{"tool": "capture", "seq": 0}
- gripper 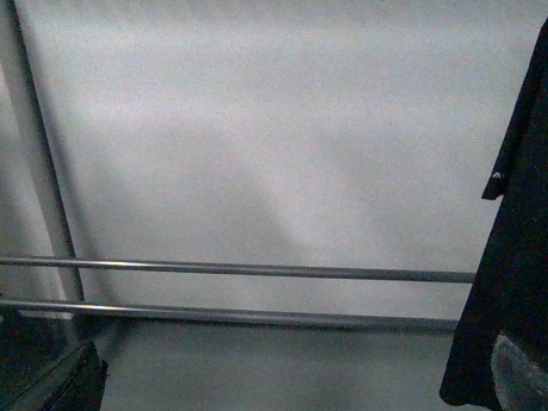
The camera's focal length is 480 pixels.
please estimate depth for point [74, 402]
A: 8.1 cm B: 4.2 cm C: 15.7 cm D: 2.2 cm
A
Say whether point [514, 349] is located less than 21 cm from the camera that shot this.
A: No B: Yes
B
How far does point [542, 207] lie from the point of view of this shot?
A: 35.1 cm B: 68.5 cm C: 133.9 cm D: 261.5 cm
B
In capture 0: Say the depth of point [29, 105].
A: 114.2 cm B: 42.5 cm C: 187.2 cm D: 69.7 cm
A
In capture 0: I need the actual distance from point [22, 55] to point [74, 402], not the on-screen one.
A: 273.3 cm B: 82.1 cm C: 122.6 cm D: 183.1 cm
C
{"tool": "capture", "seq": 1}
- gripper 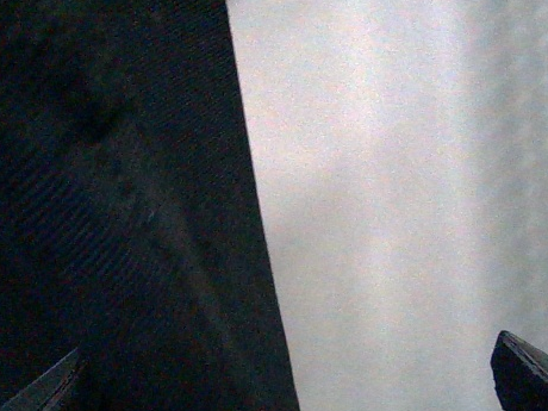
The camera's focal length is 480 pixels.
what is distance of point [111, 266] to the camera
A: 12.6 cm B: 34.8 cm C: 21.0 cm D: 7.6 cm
D
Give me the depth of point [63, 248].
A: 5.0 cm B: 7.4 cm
B
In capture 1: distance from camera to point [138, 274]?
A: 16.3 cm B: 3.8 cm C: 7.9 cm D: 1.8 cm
C
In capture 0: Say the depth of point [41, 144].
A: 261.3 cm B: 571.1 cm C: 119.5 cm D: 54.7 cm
C
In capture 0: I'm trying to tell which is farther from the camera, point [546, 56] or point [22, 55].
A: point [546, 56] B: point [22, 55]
B
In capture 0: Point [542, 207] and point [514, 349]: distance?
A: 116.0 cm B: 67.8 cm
B
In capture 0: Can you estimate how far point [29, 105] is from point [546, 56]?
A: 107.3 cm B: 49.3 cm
A
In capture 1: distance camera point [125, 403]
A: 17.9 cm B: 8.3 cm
B
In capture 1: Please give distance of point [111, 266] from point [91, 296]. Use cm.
0.6 cm
